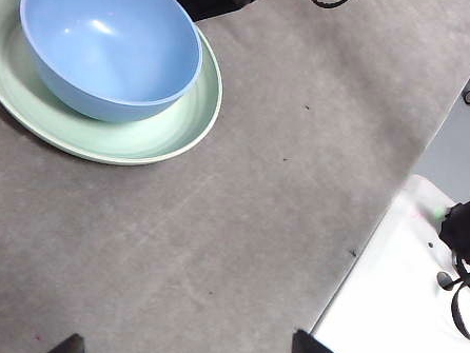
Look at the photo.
To reach the bowl at 109,43, does the gripper need to move down or up in the image?
Up

Compared with the bowl at 109,43, is the plate at 130,136 down or up in the picture?
Down

How should the gripper move laterally to back off from the plate at 130,136: to the right or to the left?
Right

If the camera-carrying gripper advances 60 cm, do the fingertips stop short of the point even with the bowl at 109,43?
Nope

gripper close to the bowl at 109,43: should it move right or left to back off?
Right

